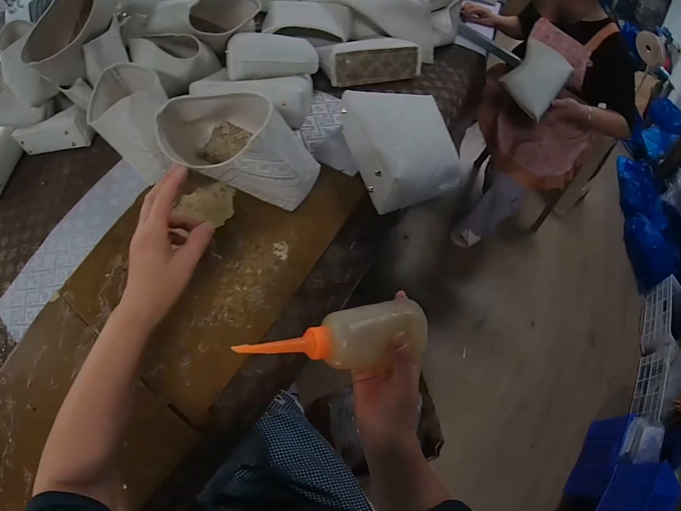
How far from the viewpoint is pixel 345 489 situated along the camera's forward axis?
468 mm

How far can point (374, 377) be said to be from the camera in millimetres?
374

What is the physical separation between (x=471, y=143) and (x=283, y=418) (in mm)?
1430

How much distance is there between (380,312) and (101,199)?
0.470 meters

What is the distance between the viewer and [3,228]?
41.3cm

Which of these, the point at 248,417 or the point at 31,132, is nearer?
the point at 248,417

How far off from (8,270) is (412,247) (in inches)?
48.80

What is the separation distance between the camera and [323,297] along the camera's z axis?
0.444 m

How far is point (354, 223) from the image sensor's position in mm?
477

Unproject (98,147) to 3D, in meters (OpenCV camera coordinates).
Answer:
(-0.453, -0.221, 0.517)

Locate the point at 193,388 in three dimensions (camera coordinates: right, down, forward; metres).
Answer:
(-0.167, 0.157, 0.354)

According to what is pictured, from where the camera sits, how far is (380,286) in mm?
1252

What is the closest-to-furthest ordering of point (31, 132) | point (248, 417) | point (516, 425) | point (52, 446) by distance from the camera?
point (52, 446), point (248, 417), point (31, 132), point (516, 425)

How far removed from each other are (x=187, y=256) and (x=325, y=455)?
437mm

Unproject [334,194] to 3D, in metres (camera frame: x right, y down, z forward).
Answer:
(-0.007, -0.088, 0.496)

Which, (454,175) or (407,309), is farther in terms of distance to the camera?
(454,175)

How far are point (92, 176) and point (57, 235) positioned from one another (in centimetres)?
12.9

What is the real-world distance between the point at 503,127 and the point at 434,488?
3.301 feet

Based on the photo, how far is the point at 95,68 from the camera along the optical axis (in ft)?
1.300

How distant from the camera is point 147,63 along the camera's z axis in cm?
46.9

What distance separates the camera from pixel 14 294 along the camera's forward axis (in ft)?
1.189

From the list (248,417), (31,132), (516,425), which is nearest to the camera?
(248,417)
